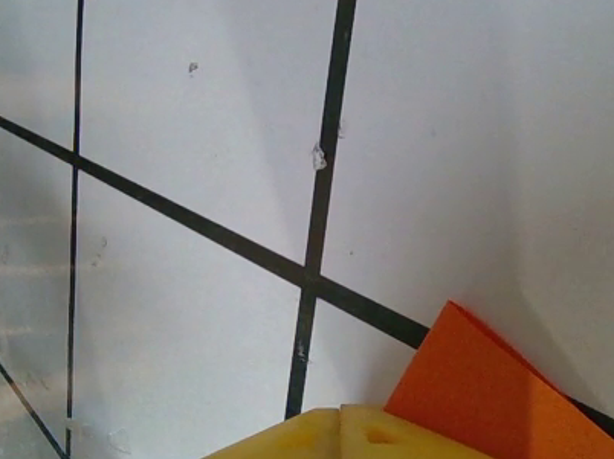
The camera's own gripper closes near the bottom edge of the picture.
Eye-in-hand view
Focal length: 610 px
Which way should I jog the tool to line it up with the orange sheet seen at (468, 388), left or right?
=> Right.
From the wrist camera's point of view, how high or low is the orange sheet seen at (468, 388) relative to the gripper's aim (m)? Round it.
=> Up: 0.02 m.
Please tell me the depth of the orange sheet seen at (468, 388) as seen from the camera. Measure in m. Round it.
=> 0.08 m.
